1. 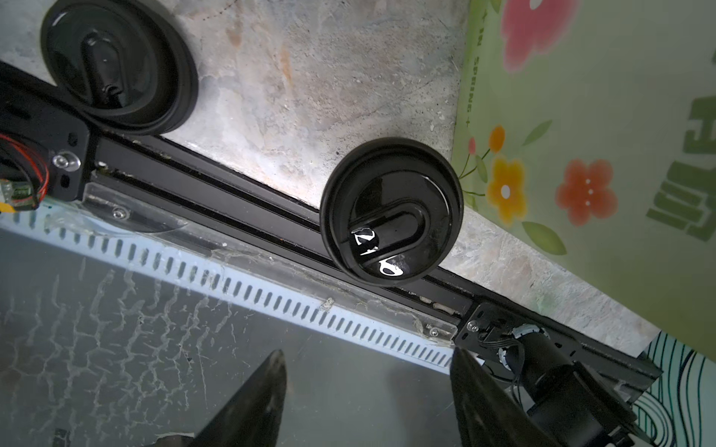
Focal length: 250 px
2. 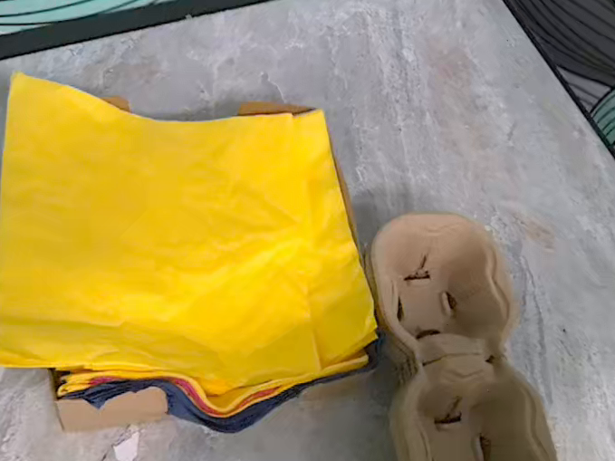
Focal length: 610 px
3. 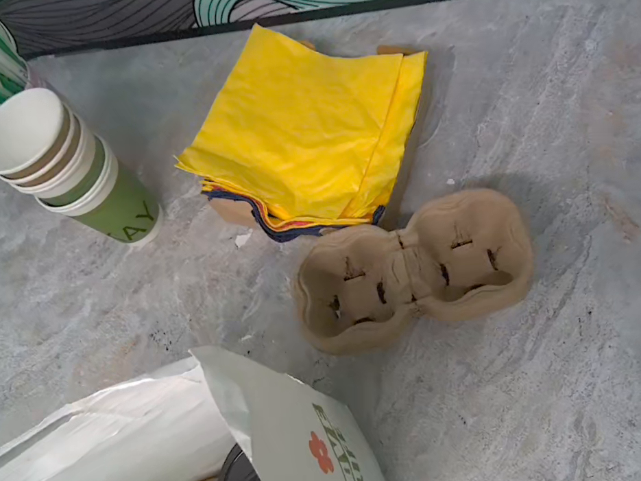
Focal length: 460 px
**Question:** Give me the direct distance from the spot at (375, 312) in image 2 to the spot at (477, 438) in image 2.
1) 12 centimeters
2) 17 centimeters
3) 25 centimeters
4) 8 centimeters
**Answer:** 1) 12 centimeters

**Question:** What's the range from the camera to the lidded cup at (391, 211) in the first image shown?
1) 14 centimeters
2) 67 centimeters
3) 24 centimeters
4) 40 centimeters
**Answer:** 1) 14 centimeters

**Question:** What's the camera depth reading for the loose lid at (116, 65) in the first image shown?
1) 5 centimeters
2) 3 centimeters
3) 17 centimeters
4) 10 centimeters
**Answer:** 3) 17 centimeters

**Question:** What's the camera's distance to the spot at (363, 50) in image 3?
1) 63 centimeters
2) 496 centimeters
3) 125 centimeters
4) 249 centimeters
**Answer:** 1) 63 centimeters

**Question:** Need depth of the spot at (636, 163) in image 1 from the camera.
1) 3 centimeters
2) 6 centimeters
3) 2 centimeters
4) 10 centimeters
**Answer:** 4) 10 centimeters

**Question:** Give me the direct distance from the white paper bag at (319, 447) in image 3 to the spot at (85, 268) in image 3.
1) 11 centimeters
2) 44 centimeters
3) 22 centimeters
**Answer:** 2) 44 centimeters

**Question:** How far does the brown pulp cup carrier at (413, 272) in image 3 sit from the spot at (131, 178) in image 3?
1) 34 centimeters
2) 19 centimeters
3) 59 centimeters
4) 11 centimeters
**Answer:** 1) 34 centimeters

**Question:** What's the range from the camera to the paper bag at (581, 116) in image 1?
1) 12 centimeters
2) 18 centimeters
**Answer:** 1) 12 centimeters

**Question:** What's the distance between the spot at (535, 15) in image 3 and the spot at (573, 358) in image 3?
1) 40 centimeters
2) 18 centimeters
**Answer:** 1) 40 centimeters

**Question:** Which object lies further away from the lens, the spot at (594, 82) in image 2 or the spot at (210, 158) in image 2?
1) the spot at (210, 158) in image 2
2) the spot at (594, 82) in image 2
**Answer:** 2) the spot at (594, 82) in image 2

